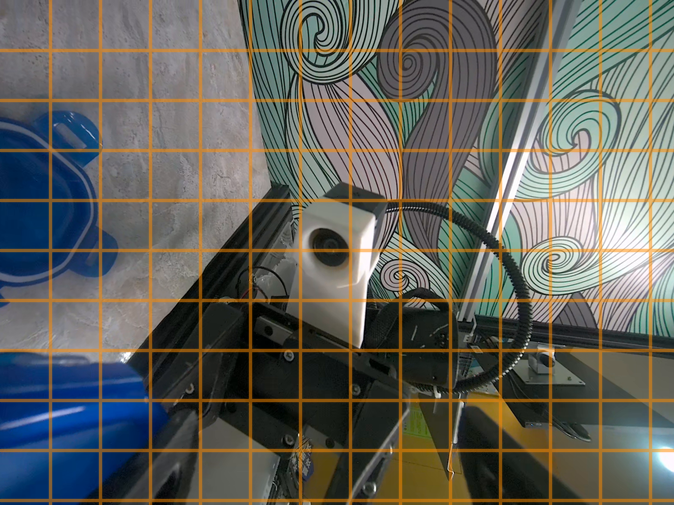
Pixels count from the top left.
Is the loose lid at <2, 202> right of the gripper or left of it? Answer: left
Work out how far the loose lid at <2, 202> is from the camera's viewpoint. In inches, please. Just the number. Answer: 5.9
